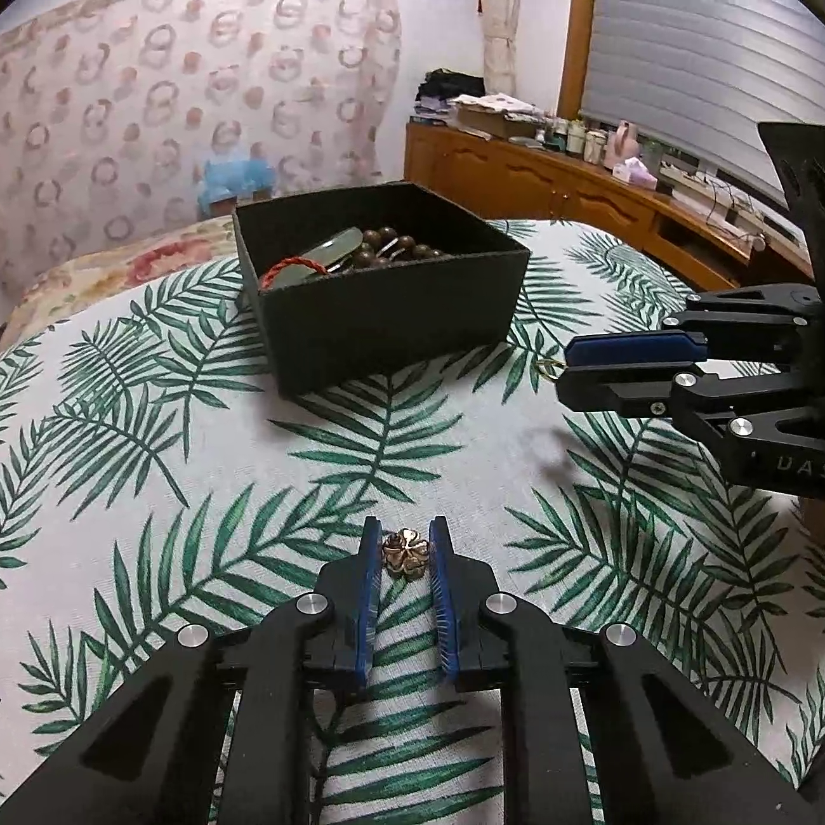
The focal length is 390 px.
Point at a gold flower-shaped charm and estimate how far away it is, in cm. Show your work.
Position in the image: (404, 554)
Endpoints: (405, 528), (405, 577)
Apparent size = 577 - 528 = 49 px
Real size ≈ 1.6 cm
Depth = focal length * real size / apparent size = 390 * 1.6 / 49 = 12.7 cm
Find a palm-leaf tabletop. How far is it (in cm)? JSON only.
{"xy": [217, 483], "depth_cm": 14.0}
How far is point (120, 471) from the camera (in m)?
0.137
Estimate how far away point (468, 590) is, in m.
0.086
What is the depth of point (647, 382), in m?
0.114
